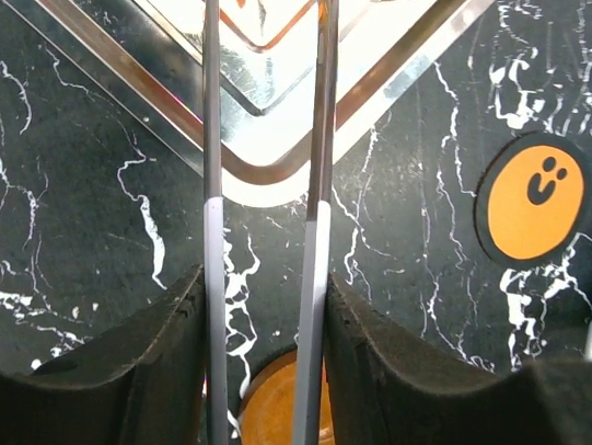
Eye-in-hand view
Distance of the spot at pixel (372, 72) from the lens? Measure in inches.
10.1 inches.
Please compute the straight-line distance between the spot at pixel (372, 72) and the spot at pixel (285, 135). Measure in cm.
5.7 centimetres.
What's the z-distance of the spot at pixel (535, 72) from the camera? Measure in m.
0.279 metres.
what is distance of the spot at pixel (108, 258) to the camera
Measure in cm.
26.3 centimetres.
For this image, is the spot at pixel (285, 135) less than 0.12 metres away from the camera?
No.
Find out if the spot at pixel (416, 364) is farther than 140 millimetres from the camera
No.
